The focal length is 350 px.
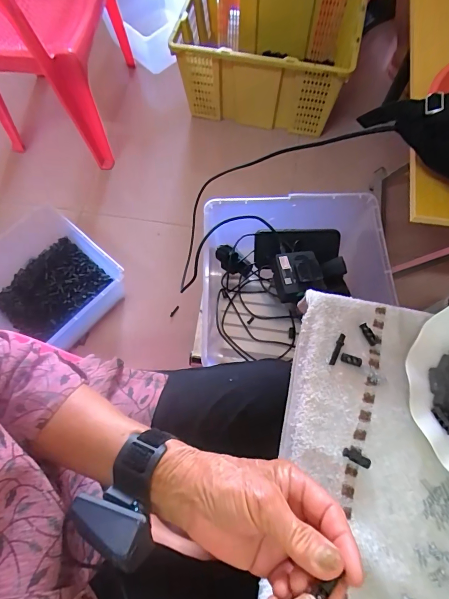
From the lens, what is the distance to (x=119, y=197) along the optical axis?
4.487 ft

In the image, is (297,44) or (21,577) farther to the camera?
(297,44)

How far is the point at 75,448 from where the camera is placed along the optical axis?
1.013 ft

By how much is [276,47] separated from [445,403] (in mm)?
1301

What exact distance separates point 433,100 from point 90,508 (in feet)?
1.55

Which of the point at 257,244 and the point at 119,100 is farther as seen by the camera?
the point at 119,100

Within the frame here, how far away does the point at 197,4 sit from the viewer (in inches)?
38.97

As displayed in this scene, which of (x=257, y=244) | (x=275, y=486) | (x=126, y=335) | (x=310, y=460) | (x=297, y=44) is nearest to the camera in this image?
(x=275, y=486)

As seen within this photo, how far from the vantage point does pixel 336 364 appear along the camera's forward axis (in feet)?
1.22

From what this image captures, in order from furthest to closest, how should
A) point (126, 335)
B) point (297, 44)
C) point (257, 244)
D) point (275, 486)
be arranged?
point (297, 44), point (126, 335), point (257, 244), point (275, 486)

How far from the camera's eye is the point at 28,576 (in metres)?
0.27

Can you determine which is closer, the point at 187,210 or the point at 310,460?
the point at 310,460

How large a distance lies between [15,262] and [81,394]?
2.614ft

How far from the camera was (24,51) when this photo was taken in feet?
2.50

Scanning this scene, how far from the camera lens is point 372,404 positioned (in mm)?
359

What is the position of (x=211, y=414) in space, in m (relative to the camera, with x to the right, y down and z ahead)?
(-0.015, 0.133, 0.412)

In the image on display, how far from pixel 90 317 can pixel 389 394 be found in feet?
2.23

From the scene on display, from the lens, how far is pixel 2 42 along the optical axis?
0.76 meters

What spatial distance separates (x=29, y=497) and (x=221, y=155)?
47.03 inches

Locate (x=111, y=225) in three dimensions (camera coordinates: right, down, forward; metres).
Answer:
(-0.327, -0.214, 1.002)

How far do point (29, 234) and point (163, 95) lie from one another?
723 mm

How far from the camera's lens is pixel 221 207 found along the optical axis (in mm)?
622

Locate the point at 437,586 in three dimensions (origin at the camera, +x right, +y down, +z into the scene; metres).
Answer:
(0.179, 0.241, 0.310)
